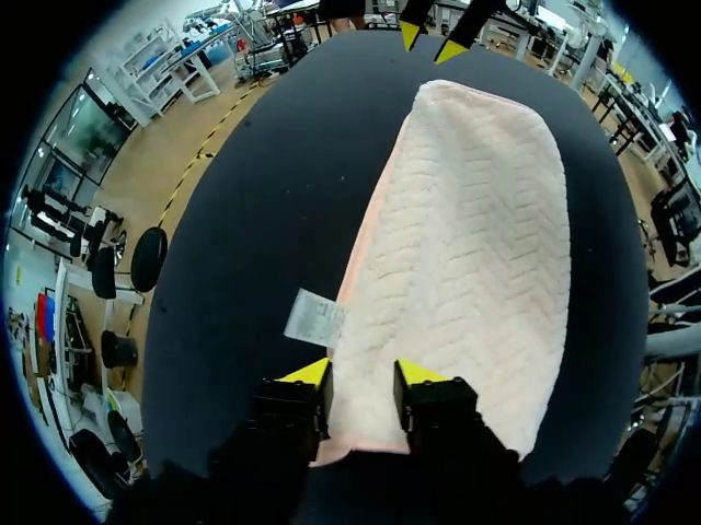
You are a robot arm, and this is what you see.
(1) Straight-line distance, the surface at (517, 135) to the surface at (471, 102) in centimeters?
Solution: 5.8 cm
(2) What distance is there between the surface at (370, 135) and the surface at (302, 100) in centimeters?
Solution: 13.4 cm
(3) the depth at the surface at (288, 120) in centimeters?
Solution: 23.9 cm
